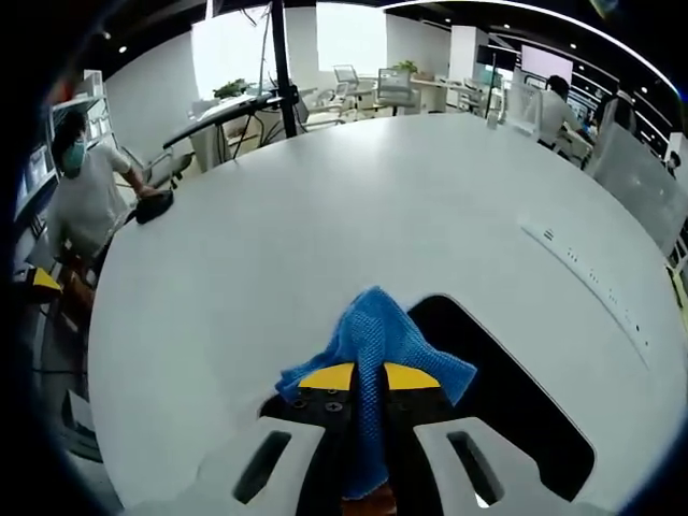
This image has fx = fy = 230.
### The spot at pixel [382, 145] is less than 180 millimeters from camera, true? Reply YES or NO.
NO

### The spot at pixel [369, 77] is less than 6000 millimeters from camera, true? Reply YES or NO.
YES

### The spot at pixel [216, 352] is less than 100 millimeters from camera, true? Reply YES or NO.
NO

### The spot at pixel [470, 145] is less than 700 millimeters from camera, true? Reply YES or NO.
YES

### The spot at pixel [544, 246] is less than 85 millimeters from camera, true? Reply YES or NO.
NO

